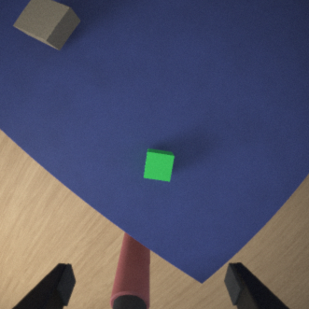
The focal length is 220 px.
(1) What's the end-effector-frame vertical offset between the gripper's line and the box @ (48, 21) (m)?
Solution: 0.237 m up
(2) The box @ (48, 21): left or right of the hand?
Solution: left
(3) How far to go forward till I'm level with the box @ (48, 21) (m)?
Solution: 0.224 m
